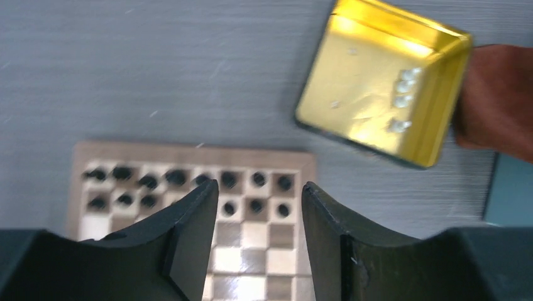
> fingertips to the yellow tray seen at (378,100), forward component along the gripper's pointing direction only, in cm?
20.0 cm
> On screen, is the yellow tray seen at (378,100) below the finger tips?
no
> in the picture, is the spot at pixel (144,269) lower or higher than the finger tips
lower
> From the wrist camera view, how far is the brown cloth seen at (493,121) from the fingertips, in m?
0.313 m
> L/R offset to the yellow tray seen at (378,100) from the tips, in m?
0.155 m to the right
